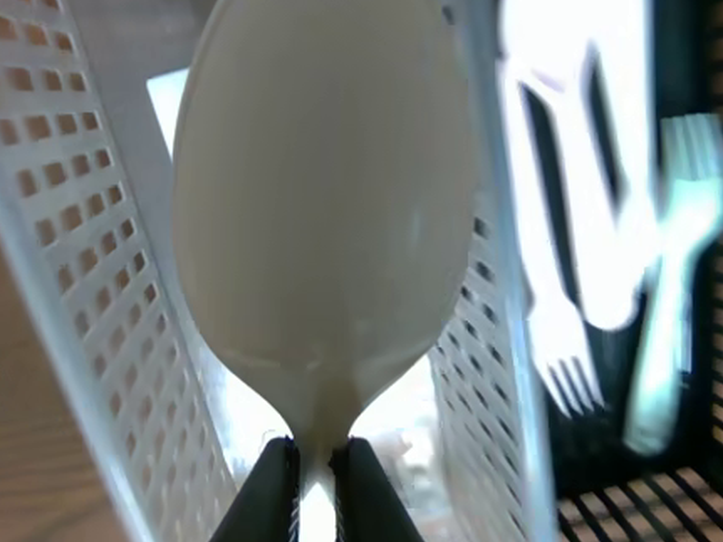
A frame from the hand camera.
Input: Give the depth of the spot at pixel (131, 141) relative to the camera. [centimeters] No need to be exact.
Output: Depth: 21 cm.
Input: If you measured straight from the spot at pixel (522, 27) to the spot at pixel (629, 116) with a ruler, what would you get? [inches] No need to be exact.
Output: About 2 in, straight-line.
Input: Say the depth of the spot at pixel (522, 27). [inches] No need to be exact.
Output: Roughly 8 in.
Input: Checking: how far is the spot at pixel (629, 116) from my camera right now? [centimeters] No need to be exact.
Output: Its depth is about 22 cm.
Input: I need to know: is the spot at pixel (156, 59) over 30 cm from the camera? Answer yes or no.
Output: No
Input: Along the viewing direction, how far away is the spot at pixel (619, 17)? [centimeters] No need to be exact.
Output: 21 cm from the camera.
